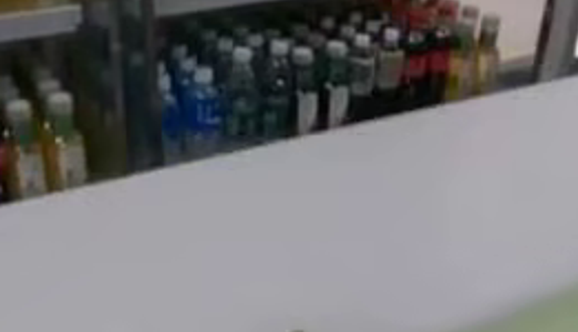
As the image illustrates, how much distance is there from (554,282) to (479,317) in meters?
0.063

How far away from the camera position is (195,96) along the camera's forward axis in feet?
4.337

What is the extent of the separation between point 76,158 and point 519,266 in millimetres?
932

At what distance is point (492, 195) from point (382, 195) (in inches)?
3.07

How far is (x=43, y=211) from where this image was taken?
464 mm

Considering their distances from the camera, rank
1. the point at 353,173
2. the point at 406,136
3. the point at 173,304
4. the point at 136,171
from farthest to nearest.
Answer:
the point at 136,171
the point at 406,136
the point at 353,173
the point at 173,304

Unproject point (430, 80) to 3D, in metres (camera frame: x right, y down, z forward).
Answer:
(0.301, -0.179, 1.627)

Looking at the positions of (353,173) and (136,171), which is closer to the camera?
(353,173)

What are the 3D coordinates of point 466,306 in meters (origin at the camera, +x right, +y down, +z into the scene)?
(0.097, 0.078, 0.406)

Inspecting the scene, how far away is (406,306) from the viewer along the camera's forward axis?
40.2 centimetres

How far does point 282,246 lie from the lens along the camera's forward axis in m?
0.446

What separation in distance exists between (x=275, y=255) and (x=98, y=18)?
0.762 metres

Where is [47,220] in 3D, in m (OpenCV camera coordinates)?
(-0.154, 0.034, 0.453)

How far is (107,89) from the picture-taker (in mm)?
1160

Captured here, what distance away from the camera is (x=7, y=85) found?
4.058 ft

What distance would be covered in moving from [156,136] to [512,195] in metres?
0.798

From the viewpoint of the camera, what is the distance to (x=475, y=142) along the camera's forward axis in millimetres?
594

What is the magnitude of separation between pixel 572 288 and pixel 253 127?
103.0 centimetres

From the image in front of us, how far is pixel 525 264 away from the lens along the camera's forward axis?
0.446 meters

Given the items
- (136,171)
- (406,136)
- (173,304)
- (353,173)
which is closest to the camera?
(173,304)

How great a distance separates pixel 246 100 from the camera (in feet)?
4.539

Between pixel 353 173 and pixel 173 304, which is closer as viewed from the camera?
pixel 173 304
